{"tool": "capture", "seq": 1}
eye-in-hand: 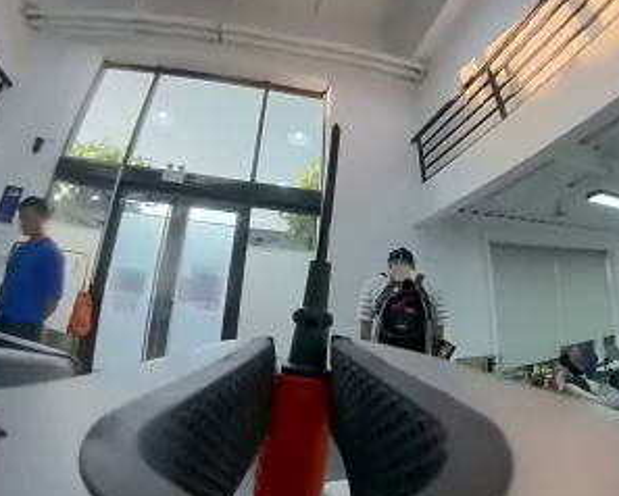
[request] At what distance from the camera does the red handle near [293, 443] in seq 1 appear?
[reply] 11 cm.
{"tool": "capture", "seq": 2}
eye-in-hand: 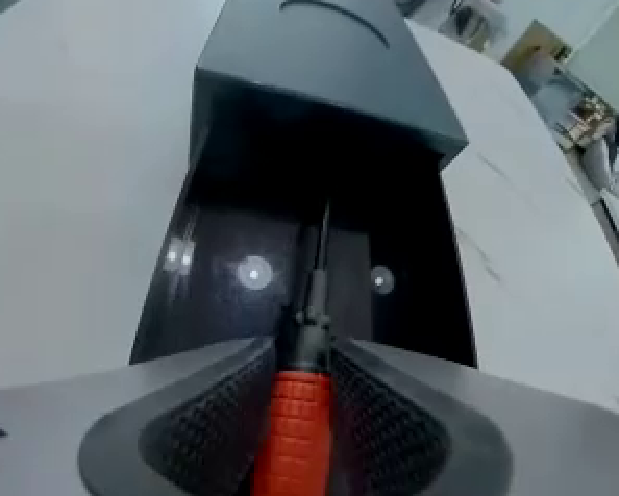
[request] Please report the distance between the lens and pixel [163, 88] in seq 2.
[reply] 24 cm.
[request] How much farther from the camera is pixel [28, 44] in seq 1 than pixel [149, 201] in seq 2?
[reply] 298 cm.
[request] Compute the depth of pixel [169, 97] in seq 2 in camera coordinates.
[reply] 24 cm.
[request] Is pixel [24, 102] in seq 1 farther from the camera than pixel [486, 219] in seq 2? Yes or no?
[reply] Yes.
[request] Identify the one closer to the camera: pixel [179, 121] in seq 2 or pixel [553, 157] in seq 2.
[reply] Pixel [179, 121] in seq 2.
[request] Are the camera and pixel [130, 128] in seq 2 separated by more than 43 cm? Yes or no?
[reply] No.
